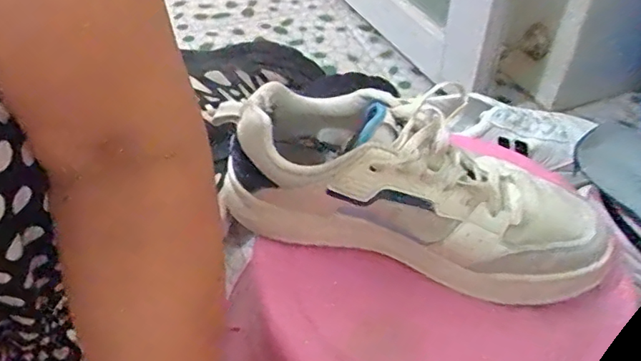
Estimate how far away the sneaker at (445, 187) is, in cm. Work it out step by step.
Opposite edges: (209, 119), (609, 235)
Real span across the view: about 31.5 cm
Span in pixels = sqrt((609 - 209)^2 + (235 - 119)^2) = 416 px
Focal length: about 540 px
Depth = focal length * real span / span in pixels = 540 * 31.5 / 416 = 40.9 cm
